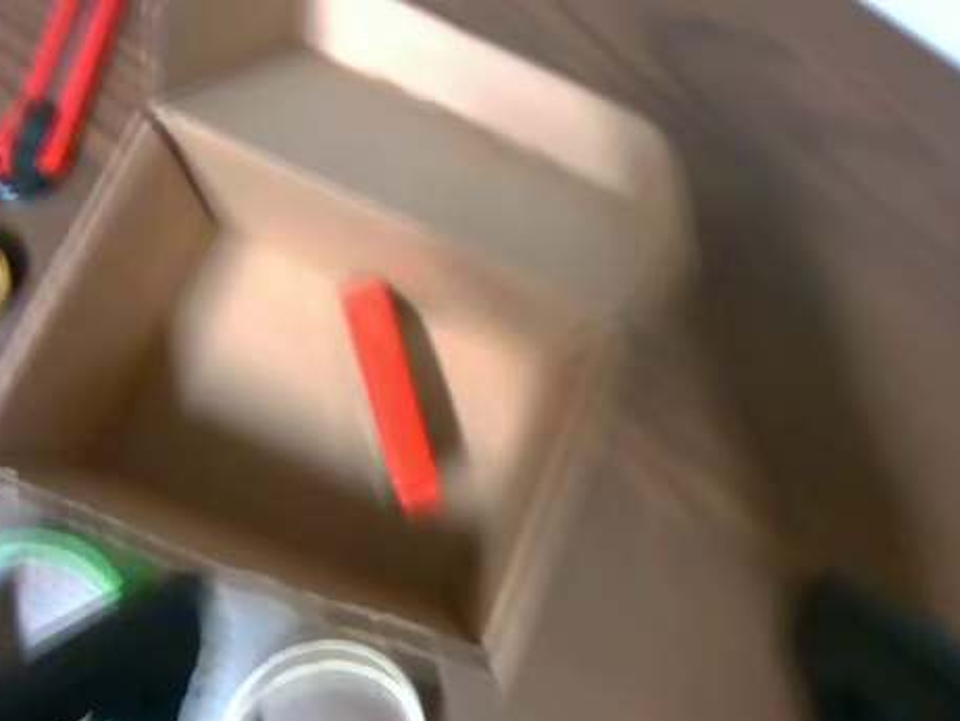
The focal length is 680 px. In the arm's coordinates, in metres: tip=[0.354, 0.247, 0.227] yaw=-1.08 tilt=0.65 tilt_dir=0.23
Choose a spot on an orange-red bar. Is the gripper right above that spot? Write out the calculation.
Orange-red bar: pixel (369, 303)
Spot straight below the gripper: (402, 538)
Gap right in the image ≈ -0.021 m
Gap up in the image ≈ 0.107 m
Image right, in the arm's axes = (cos(yaw), sin(yaw)) = (cos(-1.08), sin(-1.08)) = (0.471, -0.882)
Image up, in the arm's axes = (-sin(yaw), cos(yaw)) = (0.882, 0.471)
Move = gap right × image right + gap up × image up = -0.021 × (0.471, -0.882) + 0.107 × (0.882, 0.471) = (0.084, 0.069) m
Target = tip + move = (0.354, 0.247) + (0.084, 0.069) = (0.438, 0.316) m
Distance to move = √(0.084² + 0.069²) = 0.109 m
Lined up (within 0.02 m)? 0.109 ≥ 0.02, so no
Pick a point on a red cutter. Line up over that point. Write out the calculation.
Red cutter: pixel (17, 163)
Spot straight below the gripper: (402, 538)
Gap right in the image ≈ -0.185 m
Gap up in the image ≈ 0.170 m
Image right, in the arm's axes = (cos(yaw), sin(yaw)) = (cos(-1.08), sin(-1.08)) = (0.471, -0.882)
Image up, in the arm's axes = (-sin(yaw), cos(yaw)) = (0.882, 0.471)
Move = gap right × image right + gap up × image up = -0.185 × (0.471, -0.882) + 0.170 × (0.882, 0.471) = (0.063, 0.243) m
Target = tip + move = (0.354, 0.247) + (0.063, 0.243) = (0.417, 0.490) m
Distance to move = √(0.063² + 0.243²) = 0.251 m
Lined up already (within 0.02 m)? 0.251 ≥ 0.02, so no
